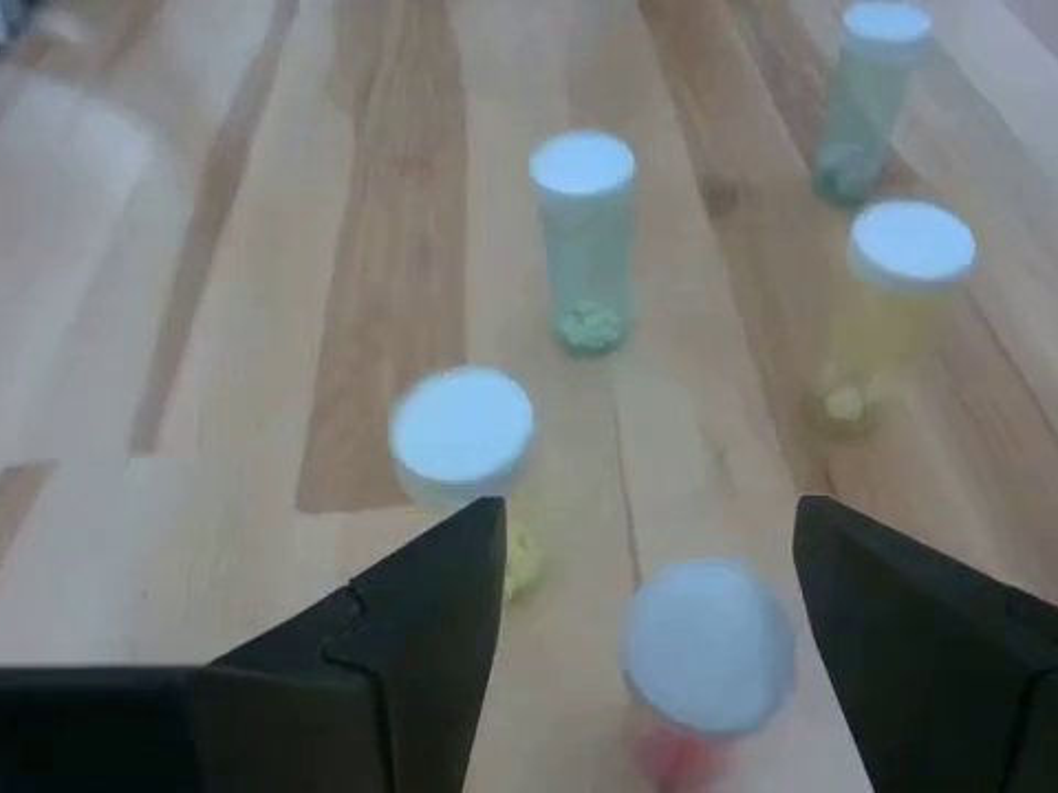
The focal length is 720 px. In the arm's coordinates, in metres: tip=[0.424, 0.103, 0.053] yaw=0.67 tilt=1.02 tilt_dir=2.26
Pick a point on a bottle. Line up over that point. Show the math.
Bottle: at (854, 175)
Going straight down, the gripper lands at: (636, 664)
Gap right in the picture ≈ 0.083 m
Gap up in the picture ≈ 0.165 m
Picture right, in the arm's axes = (cos(yaw), sin(yaw)) = (cos(0.67), sin(0.67)) = (0.784, 0.621)
Picture up, in the arm's axes = (-sin(yaw), cos(yaw)) = (-0.621, 0.784)
Move = gap right × picture right + gap up × picture up = 0.083 × (0.784, 0.621) + 0.165 × (-0.621, 0.784) = (-0.037, 0.181) m
Target = tip + move = (0.424, 0.103) + (-0.037, 0.181) = (0.387, 0.284) m
Distance to move = √((-0.037)² + 0.181²) = 0.185 m
Lined up before moving (within 0.02 m)? 0.185 ≥ 0.02, so no
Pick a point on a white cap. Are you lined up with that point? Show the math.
White cap: at (913, 250)
Going straight down, the gripper lands at: (636, 664)
Gap right in the picture ≈ 0.060 m
Gap up in the picture ≈ 0.070 m
Picture right, in the arm's axes = (cos(yaw), sin(yaw)) = (cos(0.67), sin(0.67)) = (0.784, 0.621)
Picture up, in the arm's axes = (-sin(yaw), cos(yaw)) = (-0.621, 0.784)
Move = gap right × picture right + gap up × picture up = 0.060 × (0.784, 0.621) + 0.070 × (-0.621, 0.784) = (0.004, 0.092) m
Target = tip + move = (0.424, 0.103) + (0.004, 0.092) = (0.428, 0.195) m
Distance to move = √(0.004² + 0.092²) = 0.092 m
Lined up (within 0.02 m)? 0.092 ≥ 0.02, so no
